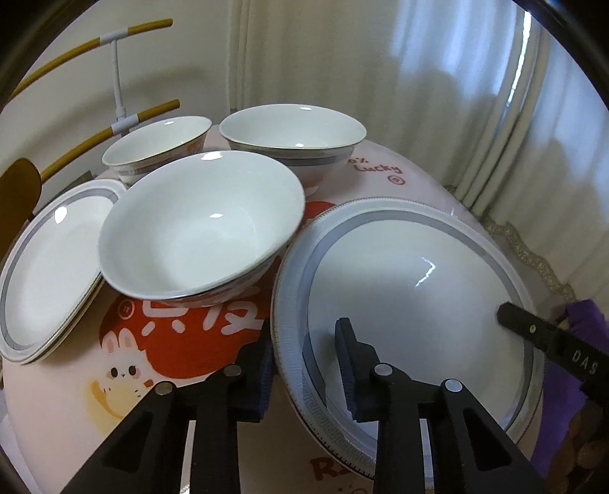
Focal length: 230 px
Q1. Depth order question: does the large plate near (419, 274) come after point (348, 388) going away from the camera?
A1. Yes.

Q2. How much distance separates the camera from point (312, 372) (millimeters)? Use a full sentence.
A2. The depth of point (312, 372) is 96 millimeters.

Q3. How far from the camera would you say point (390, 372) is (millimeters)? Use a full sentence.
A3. Measured from the camera, point (390, 372) is 72 millimeters away.

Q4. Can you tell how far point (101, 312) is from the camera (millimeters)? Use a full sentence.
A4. The depth of point (101, 312) is 142 millimeters.

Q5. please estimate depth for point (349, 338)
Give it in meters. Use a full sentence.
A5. The distance from the camera to point (349, 338) is 0.093 meters.

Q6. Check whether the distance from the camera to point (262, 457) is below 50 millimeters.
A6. No.

